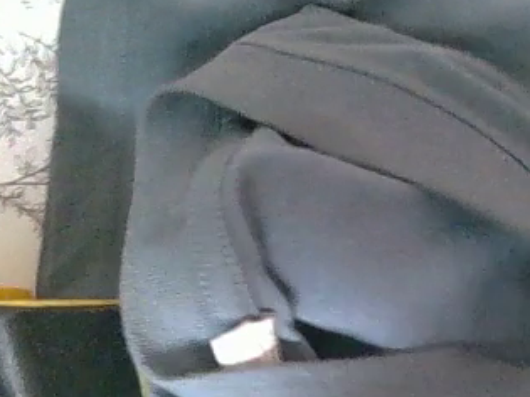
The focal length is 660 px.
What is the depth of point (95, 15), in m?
0.212
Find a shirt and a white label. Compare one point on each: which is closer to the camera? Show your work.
Shirt: pixel (477, 290), depth: about 17.0 cm
White label: pixel (246, 344), depth: about 14.4 cm
Compare the depths: 14.4 < 17.0
Answer: white label
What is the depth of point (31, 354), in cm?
13.6
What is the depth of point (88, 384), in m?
0.150
